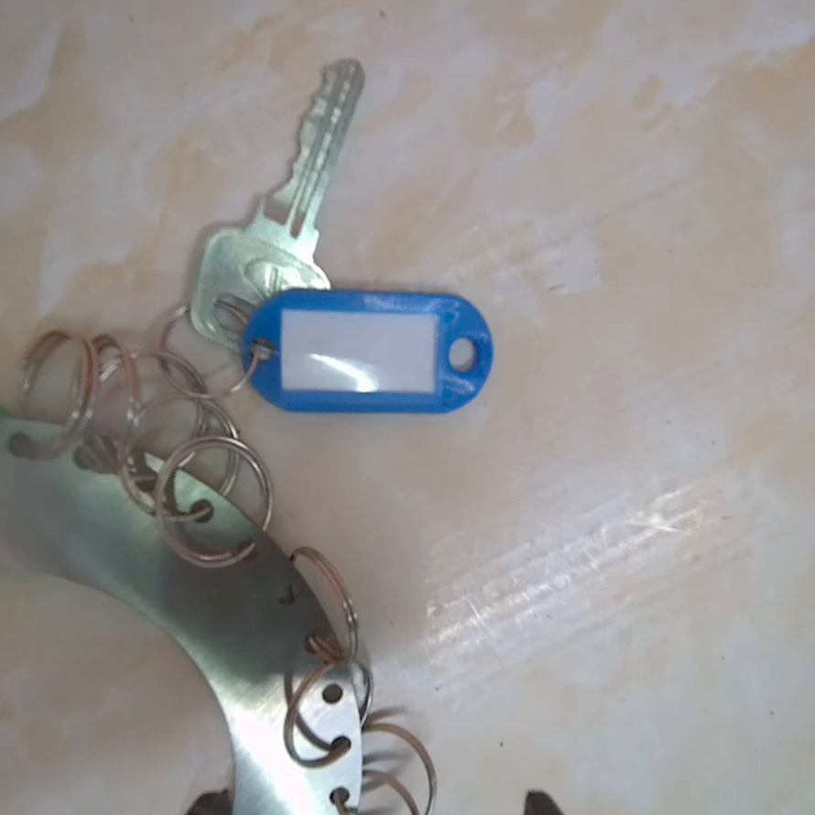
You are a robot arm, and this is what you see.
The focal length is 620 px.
[request] What is the distance between the blue tag at (361, 349) and the silver key at (256, 261), measured point to point? No need to be exact. Reply in plain English.
[reply] Straight-line distance, the blue tag at (361, 349) to the silver key at (256, 261): 25 millimeters.
[request] What's the biggest dimension of the blue tag at (361, 349)? No need to be exact. Reply in plain English.
[reply] The physical length of the blue tag at (361, 349) comes to roughly 49 millimeters.
